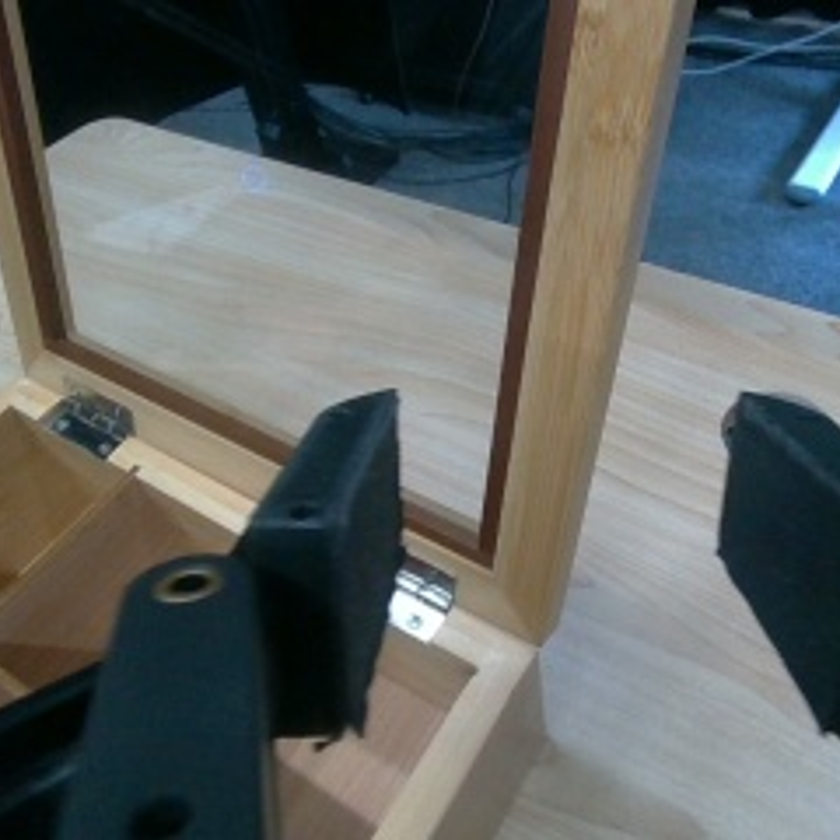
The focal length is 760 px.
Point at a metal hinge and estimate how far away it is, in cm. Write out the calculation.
Pixel: (425, 593)
Endpoints: (404, 632), (436, 569)
Size in pixels = √((436 - 404)² + (632 - 569)²) = 71 px
Real size ≈ 1.9 cm
Distance = focal length · real size / size in pixels = 760 · 1.9 / 71 = 20.3 cm
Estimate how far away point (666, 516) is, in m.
0.309
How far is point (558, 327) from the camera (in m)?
0.163
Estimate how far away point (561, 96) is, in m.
0.144
